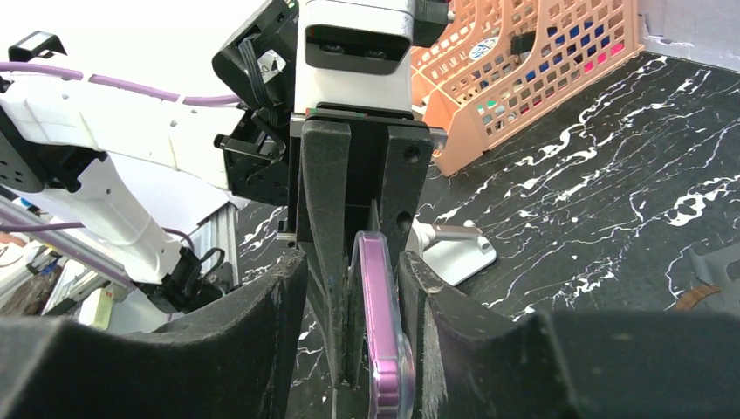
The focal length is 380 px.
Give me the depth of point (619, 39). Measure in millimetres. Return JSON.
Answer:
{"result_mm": 509}
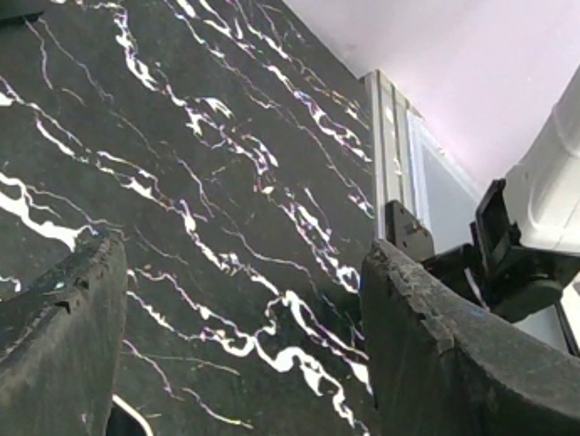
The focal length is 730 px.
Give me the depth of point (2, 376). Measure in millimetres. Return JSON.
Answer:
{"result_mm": 77}
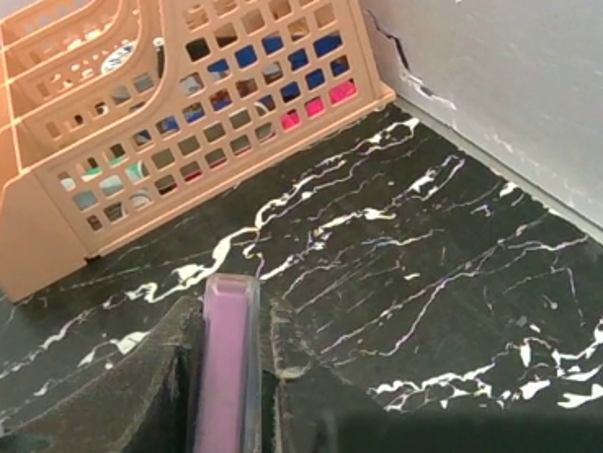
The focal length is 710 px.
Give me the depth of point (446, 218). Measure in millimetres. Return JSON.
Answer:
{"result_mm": 442}
